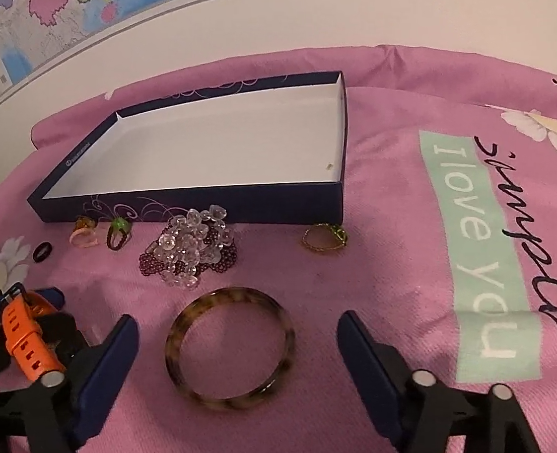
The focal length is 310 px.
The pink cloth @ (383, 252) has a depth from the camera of 15.9 cm.
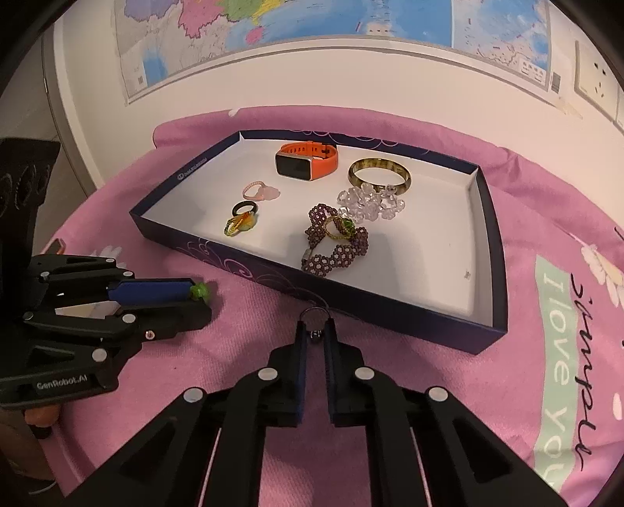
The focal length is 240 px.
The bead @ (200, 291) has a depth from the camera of 13.7 cm.
